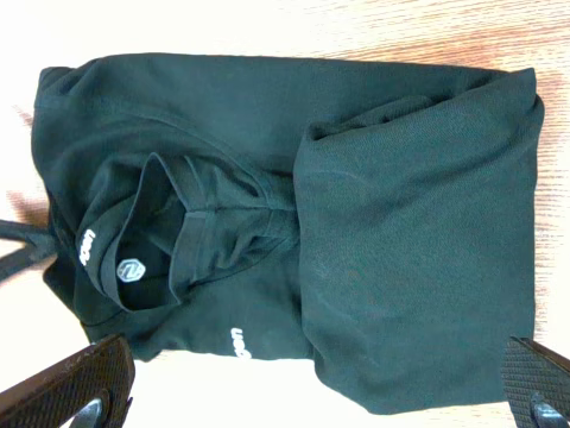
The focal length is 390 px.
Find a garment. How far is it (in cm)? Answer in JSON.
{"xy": [309, 262], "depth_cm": 22.4}
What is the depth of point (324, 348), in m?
0.238
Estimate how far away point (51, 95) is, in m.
0.263
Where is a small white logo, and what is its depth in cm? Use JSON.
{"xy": [130, 271], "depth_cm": 26.5}
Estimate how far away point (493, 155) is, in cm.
19.5
